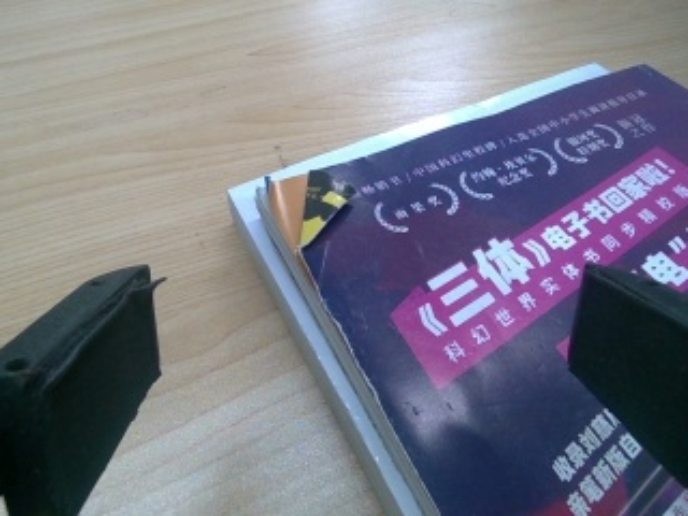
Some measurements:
- Could you estimate how far pixel <379, 355> is from the camera? Tell me briefly.
- Approximately 4.8 in.
- What's the distance to pixel <261, 198> from the camera position? Tell me briefly.
- Estimated at 5.9 in.
- Report the depth value at pixel <203, 134>. Tell me briefly.
- 8.4 in.
- camera to pixel <72, 295> distance pls
Tell me briefly.
- Somewhere near 3.0 in.
- How far does pixel <218, 403> lie from the point of view of this shot? Tell me briefly.
- 5.6 in or so.
- What's the depth to pixel <302, 409>? Tell me briefly.
- Depth: 5.6 in.
